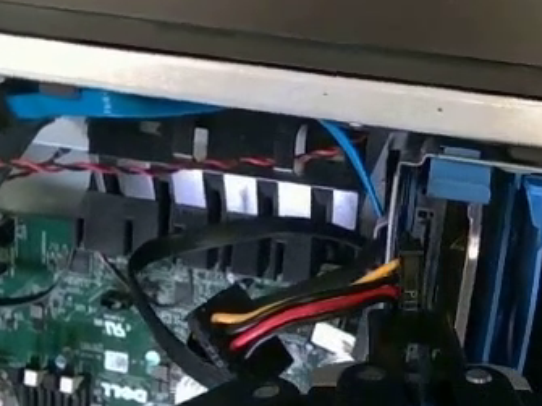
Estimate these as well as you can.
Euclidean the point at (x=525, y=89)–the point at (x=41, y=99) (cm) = 13
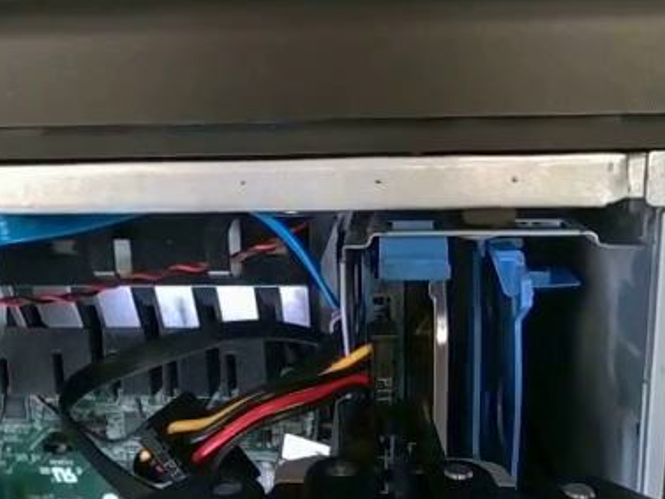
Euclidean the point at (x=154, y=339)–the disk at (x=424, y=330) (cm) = 10
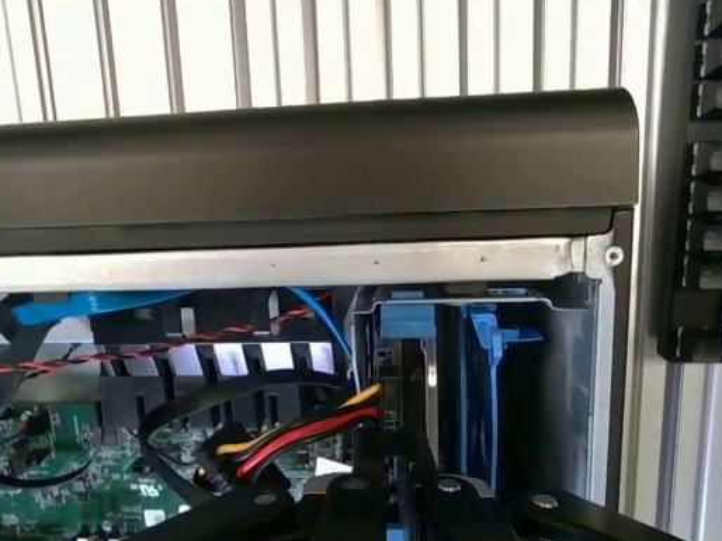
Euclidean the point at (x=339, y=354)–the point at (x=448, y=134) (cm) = 11
